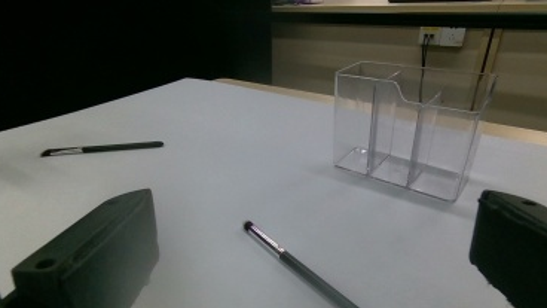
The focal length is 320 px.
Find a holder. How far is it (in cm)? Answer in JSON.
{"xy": [409, 107], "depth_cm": 27.2}
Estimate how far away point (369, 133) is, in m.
0.31
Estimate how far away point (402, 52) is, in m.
1.40
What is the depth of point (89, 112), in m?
0.56
